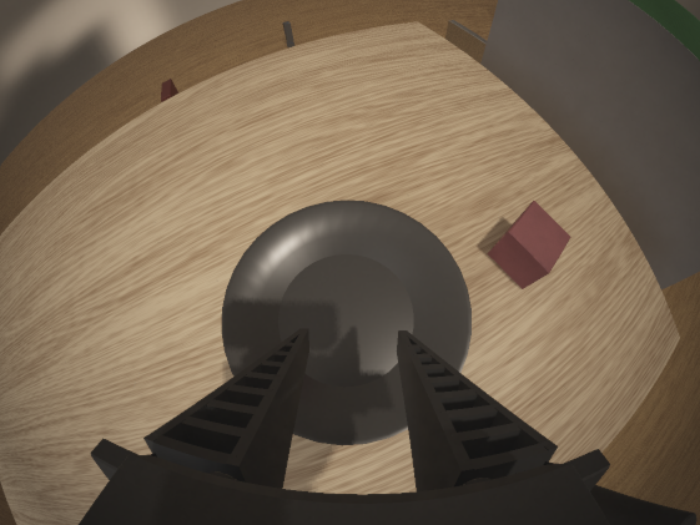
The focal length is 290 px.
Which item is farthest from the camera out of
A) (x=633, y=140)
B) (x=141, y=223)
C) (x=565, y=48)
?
(x=565, y=48)

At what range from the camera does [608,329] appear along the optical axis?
0.17 meters

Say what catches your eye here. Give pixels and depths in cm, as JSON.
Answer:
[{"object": "cube", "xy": [530, 246], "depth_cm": 16.2}, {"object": "plate", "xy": [347, 311], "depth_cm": 18.9}]

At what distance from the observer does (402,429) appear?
0.15 m

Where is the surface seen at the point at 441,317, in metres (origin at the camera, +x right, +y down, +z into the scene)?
(0.058, 0.036, 0.177)

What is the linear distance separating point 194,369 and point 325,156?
205 mm

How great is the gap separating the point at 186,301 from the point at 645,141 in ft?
2.04

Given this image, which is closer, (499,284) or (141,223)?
(499,284)

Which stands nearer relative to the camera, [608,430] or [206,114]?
[608,430]

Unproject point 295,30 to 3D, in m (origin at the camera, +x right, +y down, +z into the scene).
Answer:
(-0.503, -2.111, 1.996)

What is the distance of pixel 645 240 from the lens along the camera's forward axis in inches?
12.26

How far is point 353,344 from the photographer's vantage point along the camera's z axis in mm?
181

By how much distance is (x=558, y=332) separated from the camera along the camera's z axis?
178 mm

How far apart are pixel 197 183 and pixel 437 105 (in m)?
0.26

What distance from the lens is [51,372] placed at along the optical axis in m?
0.17

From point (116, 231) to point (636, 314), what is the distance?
52.1 cm

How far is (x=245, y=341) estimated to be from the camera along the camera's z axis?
174 millimetres

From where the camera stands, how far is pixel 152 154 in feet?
0.85
